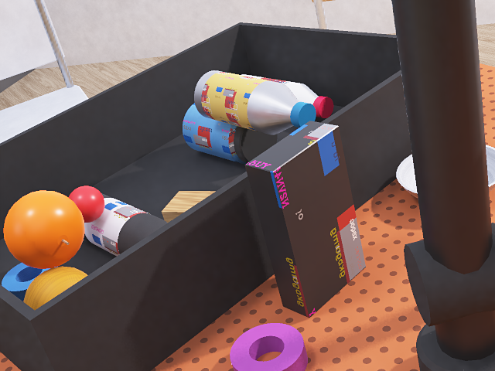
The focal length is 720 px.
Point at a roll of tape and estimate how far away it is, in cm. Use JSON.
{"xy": [267, 343], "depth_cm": 65.3}
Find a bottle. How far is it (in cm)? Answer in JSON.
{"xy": [250, 103], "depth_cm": 85.5}
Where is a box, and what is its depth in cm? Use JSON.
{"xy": [307, 216], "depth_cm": 65.2}
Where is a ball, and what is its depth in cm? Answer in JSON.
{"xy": [88, 202], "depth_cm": 80.6}
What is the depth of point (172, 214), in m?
0.857
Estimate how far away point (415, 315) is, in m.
0.654
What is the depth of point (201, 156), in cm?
104.3
